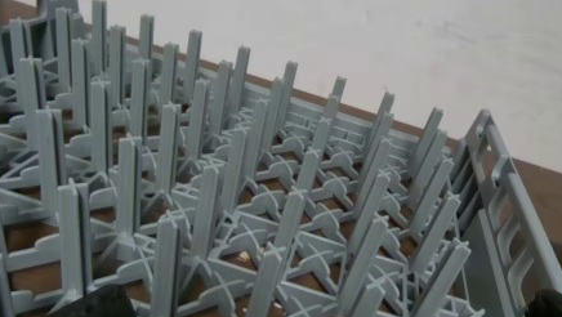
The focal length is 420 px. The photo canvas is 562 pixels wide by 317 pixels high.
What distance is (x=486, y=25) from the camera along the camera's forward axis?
510 millimetres

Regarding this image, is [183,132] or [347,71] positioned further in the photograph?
[347,71]

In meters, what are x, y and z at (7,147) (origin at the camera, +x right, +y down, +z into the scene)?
(-0.213, -0.009, 0.353)

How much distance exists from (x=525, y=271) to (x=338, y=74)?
38.9 cm

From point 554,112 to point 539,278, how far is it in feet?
1.296

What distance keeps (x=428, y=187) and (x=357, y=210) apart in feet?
0.218

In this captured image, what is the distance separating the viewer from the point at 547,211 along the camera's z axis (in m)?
0.480

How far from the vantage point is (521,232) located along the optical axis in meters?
0.293

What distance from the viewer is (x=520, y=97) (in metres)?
0.542

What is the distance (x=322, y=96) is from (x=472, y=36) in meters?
0.218

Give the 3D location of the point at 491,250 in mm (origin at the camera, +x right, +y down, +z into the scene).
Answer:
(162, 71, 304)

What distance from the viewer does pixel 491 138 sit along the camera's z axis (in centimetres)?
38.2

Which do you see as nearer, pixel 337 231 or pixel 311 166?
pixel 311 166

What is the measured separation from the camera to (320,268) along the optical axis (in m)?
0.309

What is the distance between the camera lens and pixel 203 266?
0.966ft

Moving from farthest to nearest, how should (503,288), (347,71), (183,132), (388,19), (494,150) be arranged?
(347,71)
(388,19)
(183,132)
(494,150)
(503,288)

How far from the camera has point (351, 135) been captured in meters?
0.491

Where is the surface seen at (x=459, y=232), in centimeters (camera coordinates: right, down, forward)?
(17.5, 7.3, 39.3)

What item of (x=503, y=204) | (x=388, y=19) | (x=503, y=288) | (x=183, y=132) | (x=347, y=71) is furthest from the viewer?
(x=347, y=71)

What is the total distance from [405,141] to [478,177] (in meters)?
0.121

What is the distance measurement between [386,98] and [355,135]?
58mm

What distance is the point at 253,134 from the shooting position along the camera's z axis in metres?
0.369
